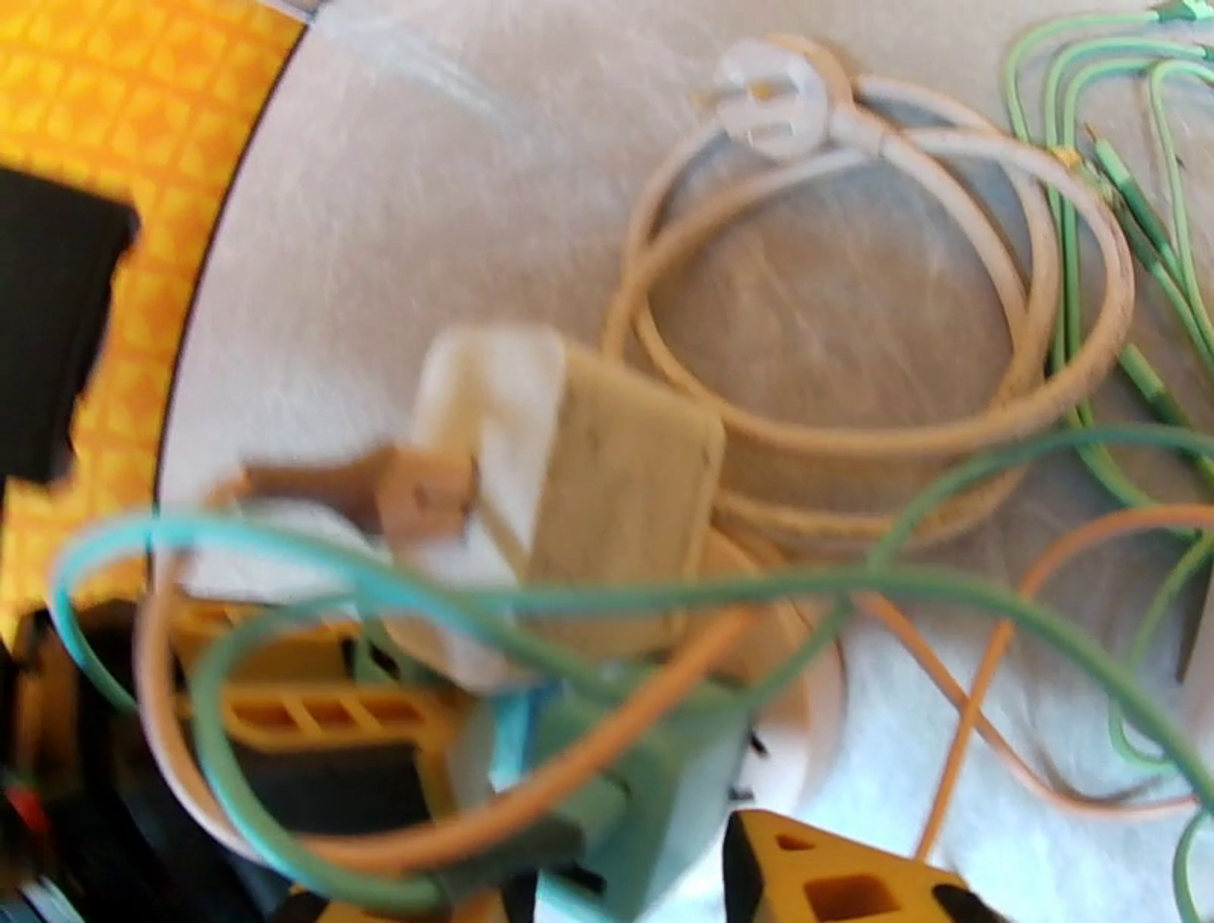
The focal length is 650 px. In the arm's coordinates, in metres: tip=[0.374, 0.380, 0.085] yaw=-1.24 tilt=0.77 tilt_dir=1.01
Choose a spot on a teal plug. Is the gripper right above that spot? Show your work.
Teal plug: at (630, 870)
Spot straight below the gripper: (643, 814)
Offset right in the image ≈ -0.005 m
Offset up in the image ≈ -0.013 m
Image right, in the arm's axes = (cos(yaw), sin(yaw)) = (cos(-1.24), sin(-1.24)) = (0.325, -0.946)
Image up, in the arm's axes = (-sin(yaw), cos(yaw)) = (0.946, 0.325)
Move = offset right × image right + offset up × image up = -0.005 × (0.325, -0.946) + (-0.013) × (0.946, 0.325) = (-0.014, 0.001) m
Goal = tip + move = (0.374, 0.380) + (-0.014, 0.001) = (0.360, 0.381) m
Length of the move = √((-0.014)² + 0.001²) = 0.014 m
Lined up (within 0.02 m)? 0.014 < 0.02, so yes
